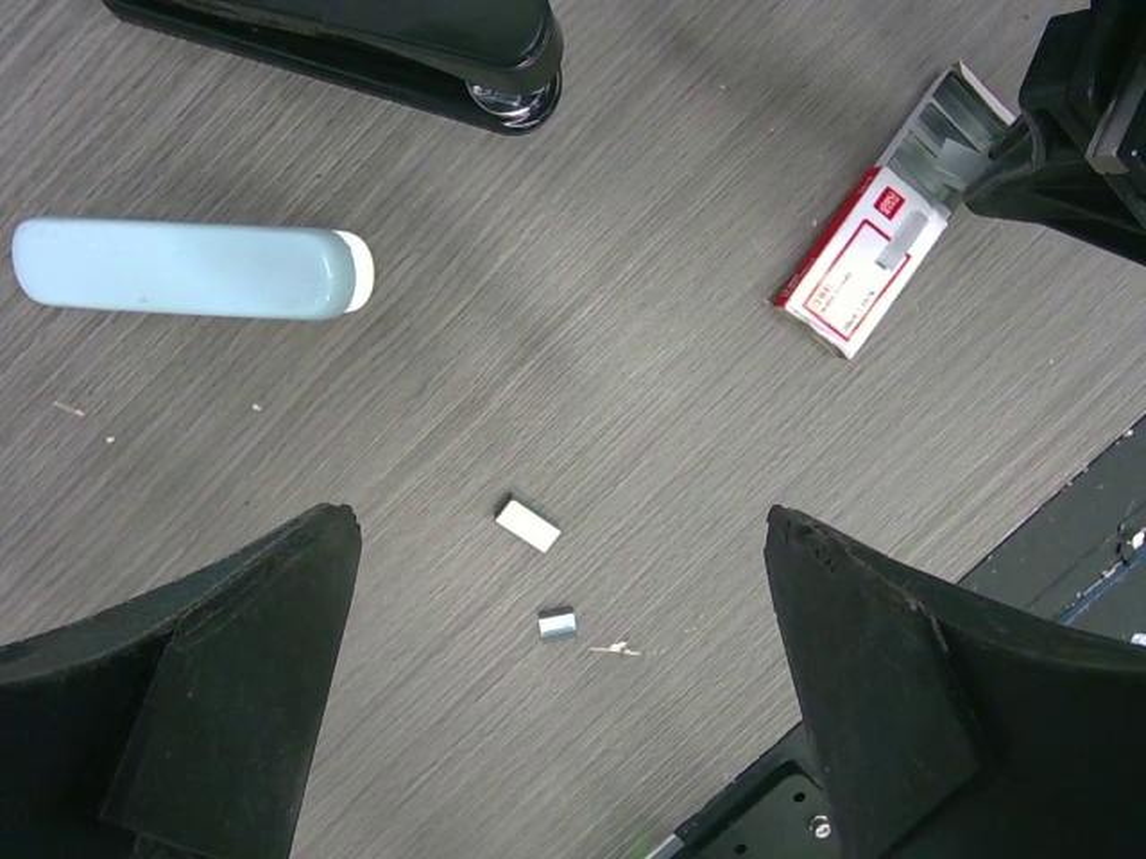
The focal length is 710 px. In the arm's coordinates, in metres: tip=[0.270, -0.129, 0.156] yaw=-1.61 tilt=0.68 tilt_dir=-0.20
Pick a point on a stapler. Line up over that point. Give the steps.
Stapler: at (468, 61)
Where the gripper would land: (515, 404)
Error right in the picture ~ -0.016 m
Error up in the picture ~ 0.110 m
Picture right, in the arm's axes = (cos(yaw), sin(yaw)) = (cos(-1.61), sin(-1.61)) = (-0.039, -0.999)
Picture up, in the arm's axes = (-sin(yaw), cos(yaw)) = (0.999, -0.039)
Move = error right * picture right + error up * picture up = -0.016 * (-0.039, -0.999) + 0.110 * (0.999, -0.039) = (0.111, 0.012) m
New position = tip + move = (0.270, -0.129) + (0.111, 0.012) = (0.381, -0.117) m
Distance to move = sqrt(0.111**2 + 0.012**2) = 0.112 m
Lined up to begin with (within 0.02 m)? 0.112 >= 0.02, so no
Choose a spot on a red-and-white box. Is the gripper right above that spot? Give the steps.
Red-and-white box: at (889, 224)
Where the gripper would land: (515, 404)
Error right in the picture ~ 0.149 m
Error up in the picture ~ 0.073 m
Picture right, in the arm's axes = (cos(yaw), sin(yaw)) = (cos(-1.61), sin(-1.61)) = (-0.039, -0.999)
Picture up, in the arm's axes = (-sin(yaw), cos(yaw)) = (0.999, -0.039)
Move = error right * picture right + error up * picture up = 0.149 * (-0.039, -0.999) + 0.073 * (0.999, -0.039) = (0.067, -0.152) m
New position = tip + move = (0.270, -0.129) + (0.067, -0.152) = (0.337, -0.281) m
Distance to move = sqrt(0.067**2 + (-0.152)**2) = 0.166 m
Lined up (within 0.02 m)? 0.166 >= 0.02, so no
